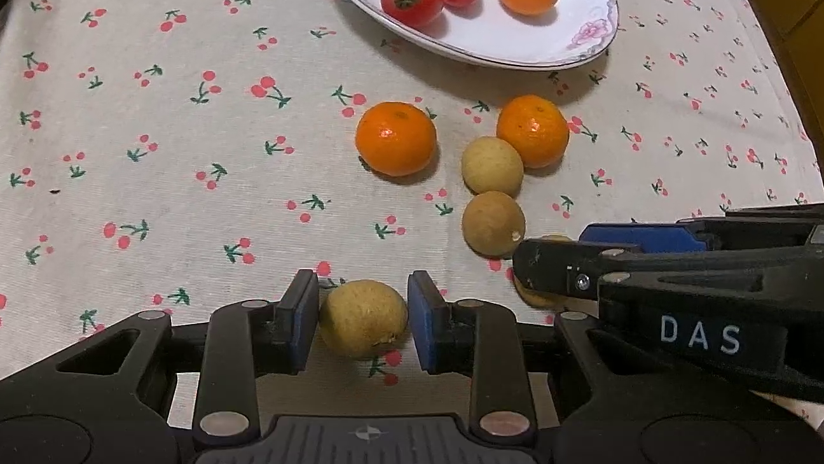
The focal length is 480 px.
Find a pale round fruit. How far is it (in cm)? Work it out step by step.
Location: (492, 166)
Edge pixels: (490, 191), (495, 137)
Apparent span = √((495 - 490)² + (191 - 137)²) = 54 px
Physical span ≈ 2.3 cm
Distance from the camera = focal length × physical span / apparent span = 480 × 2.3 / 54 = 20.4 cm
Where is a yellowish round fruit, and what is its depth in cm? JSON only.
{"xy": [362, 326], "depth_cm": 14.6}
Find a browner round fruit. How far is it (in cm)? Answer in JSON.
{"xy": [494, 223], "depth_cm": 18.0}
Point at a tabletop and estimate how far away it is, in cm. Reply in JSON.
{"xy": [114, 125], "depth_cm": 19.0}
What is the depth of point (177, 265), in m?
0.171
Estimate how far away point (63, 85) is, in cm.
19.3
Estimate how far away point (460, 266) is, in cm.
19.1
